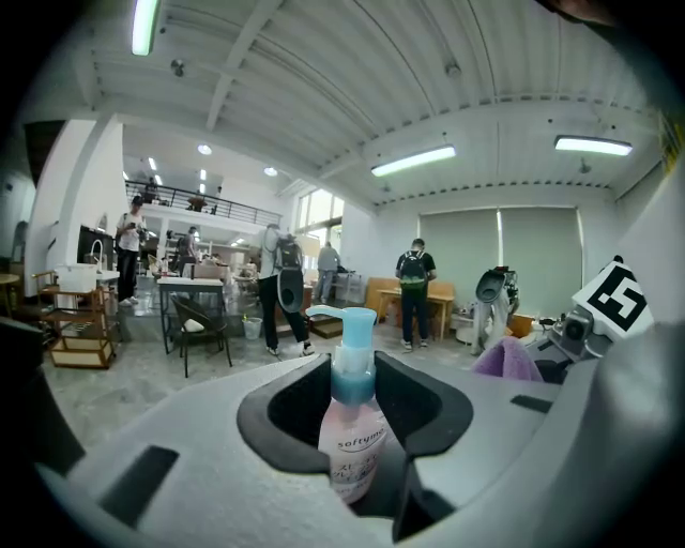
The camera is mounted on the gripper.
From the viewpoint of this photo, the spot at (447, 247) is 3.19 metres away.
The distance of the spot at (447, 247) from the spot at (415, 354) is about 2.41 metres.
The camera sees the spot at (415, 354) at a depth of 1.95 metres.
